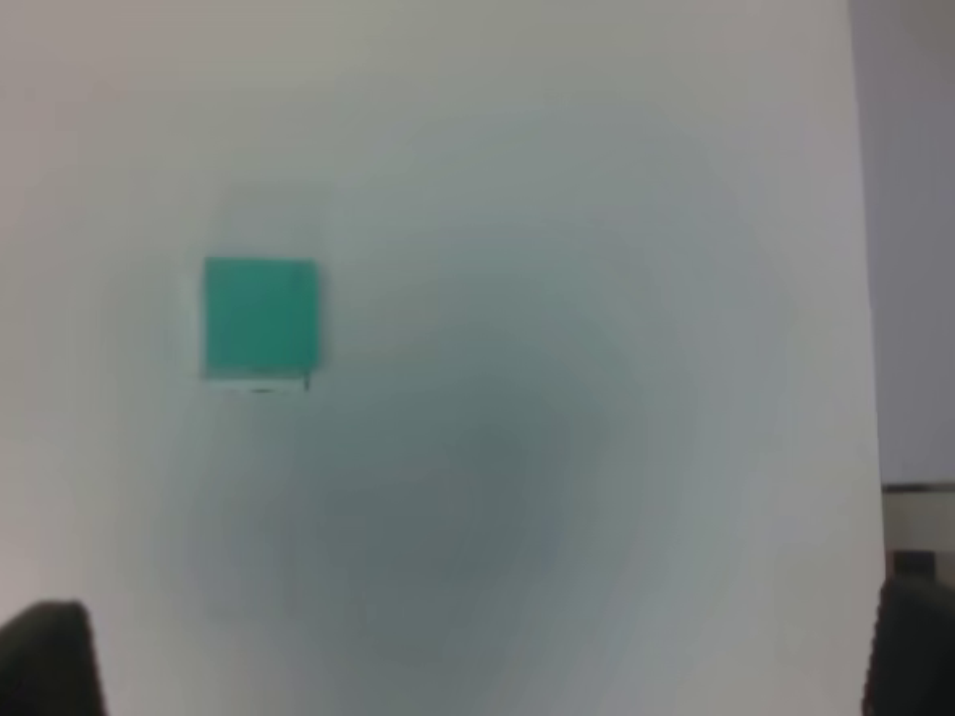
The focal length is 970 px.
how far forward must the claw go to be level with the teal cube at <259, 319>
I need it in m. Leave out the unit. 0.242
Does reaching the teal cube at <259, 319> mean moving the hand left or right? left
